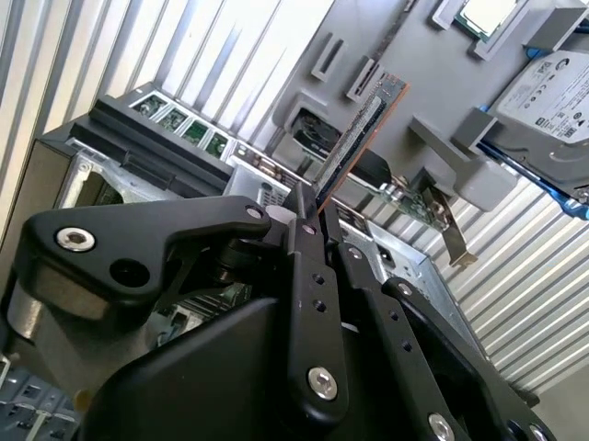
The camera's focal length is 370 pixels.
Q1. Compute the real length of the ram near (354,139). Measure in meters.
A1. 0.052 m

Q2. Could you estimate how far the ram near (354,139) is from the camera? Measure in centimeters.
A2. 13.4 cm

